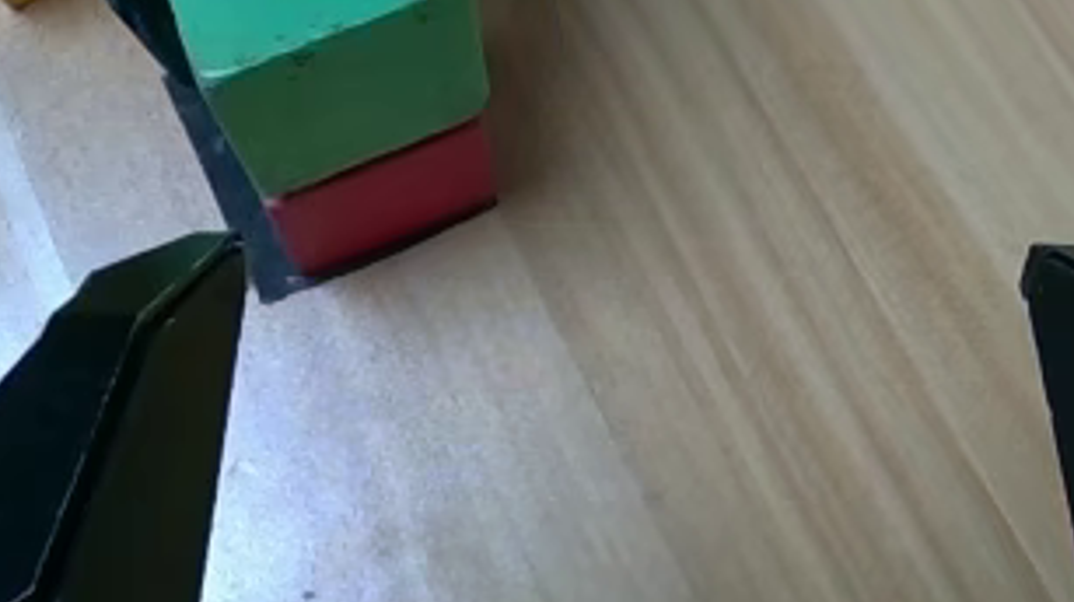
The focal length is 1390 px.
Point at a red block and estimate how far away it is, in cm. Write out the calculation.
Pixel: (383, 194)
Opposite edges: (283, 248), (492, 158)
Apparent size = √((492 - 283)² + (248 - 158)²) = 228 px
Actual size ≈ 4.0 cm
Distance = focal length · actual size / apparent size = 1390 · 4.0 / 228 = 24.4 cm
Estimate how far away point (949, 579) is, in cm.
24.6
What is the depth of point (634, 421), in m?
0.256
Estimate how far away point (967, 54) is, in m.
0.282
